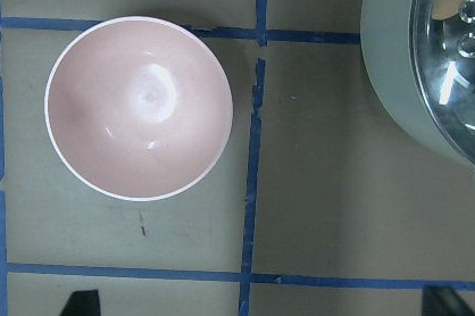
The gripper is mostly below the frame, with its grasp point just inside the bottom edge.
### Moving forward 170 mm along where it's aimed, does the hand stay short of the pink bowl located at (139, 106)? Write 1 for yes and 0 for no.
1

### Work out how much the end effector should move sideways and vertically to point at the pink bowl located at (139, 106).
Needs 83 mm to the left and 30 mm up to point at the pink bowl located at (139, 106).

